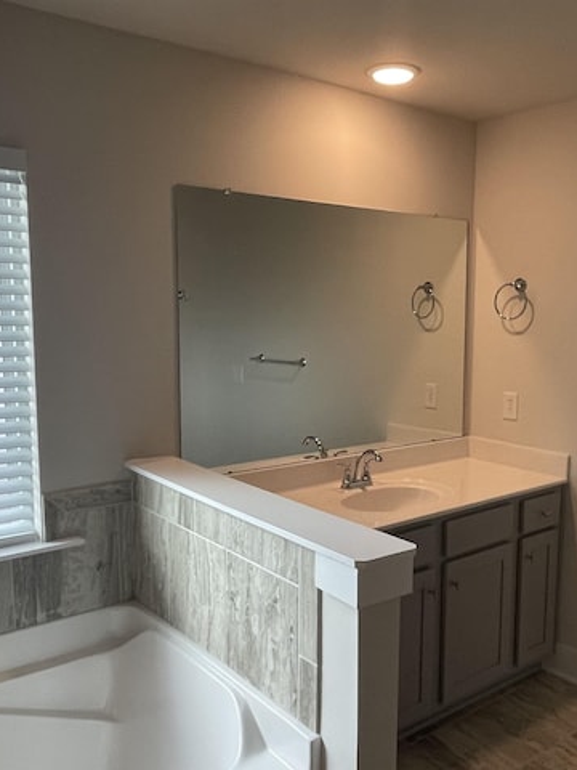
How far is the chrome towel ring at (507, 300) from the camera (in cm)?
307.4
